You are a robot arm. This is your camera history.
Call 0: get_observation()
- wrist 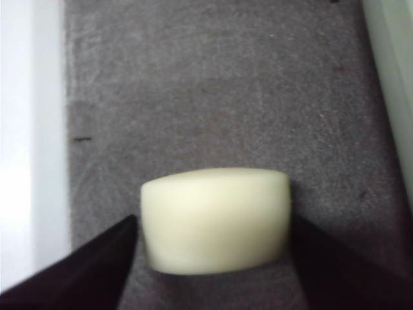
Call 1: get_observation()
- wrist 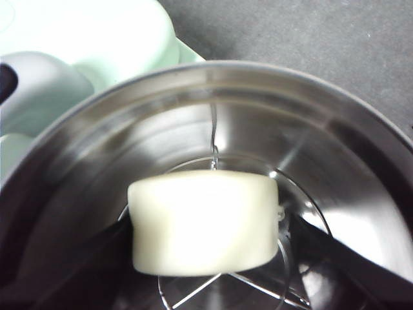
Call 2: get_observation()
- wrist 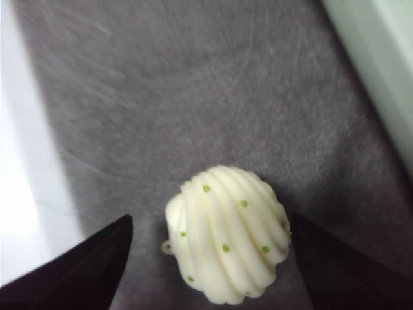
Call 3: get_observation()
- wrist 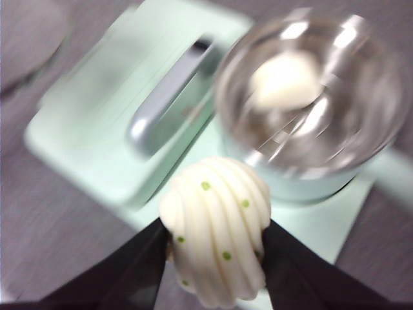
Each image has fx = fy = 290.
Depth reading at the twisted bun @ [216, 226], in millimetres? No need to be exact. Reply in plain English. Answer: The camera is 100 millimetres from the twisted bun @ [216, 226].
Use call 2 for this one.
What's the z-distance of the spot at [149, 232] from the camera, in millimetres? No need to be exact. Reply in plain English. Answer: Maybe 143 millimetres.
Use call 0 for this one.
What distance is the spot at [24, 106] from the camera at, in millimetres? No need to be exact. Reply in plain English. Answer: 150 millimetres.
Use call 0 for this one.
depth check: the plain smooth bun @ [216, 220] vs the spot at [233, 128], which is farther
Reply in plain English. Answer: The spot at [233, 128], I'd say.
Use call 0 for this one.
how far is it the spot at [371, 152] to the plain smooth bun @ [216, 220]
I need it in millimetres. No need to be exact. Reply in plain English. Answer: Best guess: 95 millimetres.
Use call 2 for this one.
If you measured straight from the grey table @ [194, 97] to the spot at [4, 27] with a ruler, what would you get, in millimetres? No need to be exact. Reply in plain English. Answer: It's about 112 millimetres.
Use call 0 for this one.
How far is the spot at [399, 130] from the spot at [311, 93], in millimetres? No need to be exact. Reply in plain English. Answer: I'd say 46 millimetres.
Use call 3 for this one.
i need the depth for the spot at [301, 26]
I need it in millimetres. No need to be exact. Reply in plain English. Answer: The depth is 272 millimetres.
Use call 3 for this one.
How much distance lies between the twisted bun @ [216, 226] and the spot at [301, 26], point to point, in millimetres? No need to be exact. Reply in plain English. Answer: 239 millimetres or so.
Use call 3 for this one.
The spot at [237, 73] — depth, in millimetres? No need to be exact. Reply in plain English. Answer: It's 283 millimetres away.
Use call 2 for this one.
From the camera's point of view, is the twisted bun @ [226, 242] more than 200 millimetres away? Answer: nope
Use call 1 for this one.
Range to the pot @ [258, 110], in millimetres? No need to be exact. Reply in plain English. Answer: 104 millimetres, roughly.
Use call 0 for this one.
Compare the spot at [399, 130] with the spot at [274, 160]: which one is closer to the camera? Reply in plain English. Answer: Going with the spot at [399, 130].
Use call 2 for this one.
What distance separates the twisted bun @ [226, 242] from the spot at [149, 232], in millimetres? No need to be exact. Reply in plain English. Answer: I get 51 millimetres.
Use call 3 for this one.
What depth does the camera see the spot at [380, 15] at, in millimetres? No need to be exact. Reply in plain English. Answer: About 452 millimetres.
